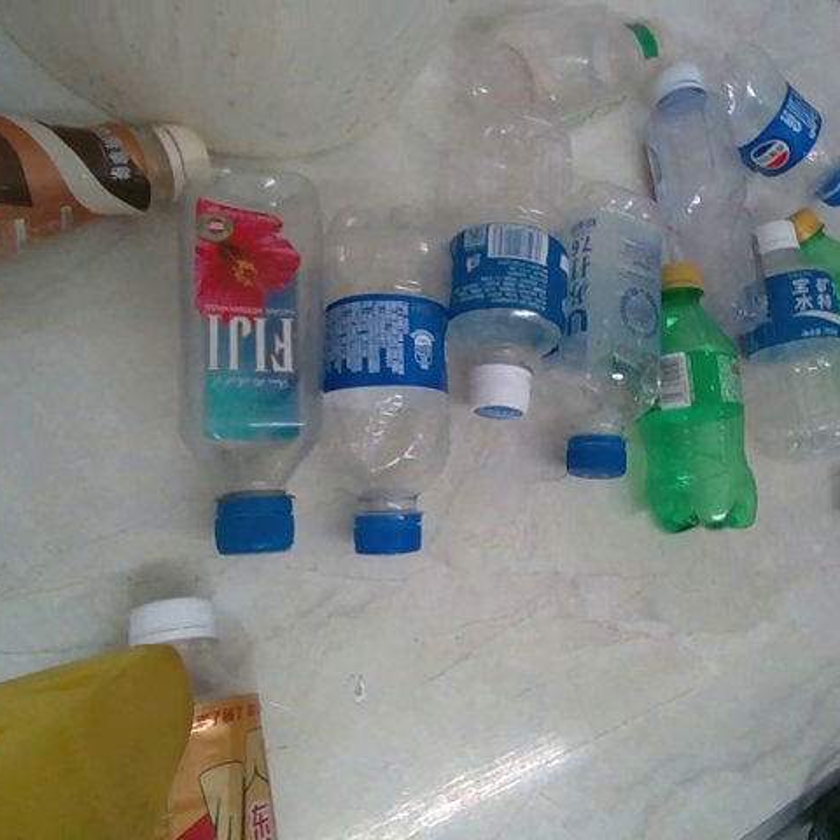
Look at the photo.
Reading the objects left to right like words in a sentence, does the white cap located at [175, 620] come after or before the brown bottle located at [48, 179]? after
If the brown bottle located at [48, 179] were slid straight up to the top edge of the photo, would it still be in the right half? no
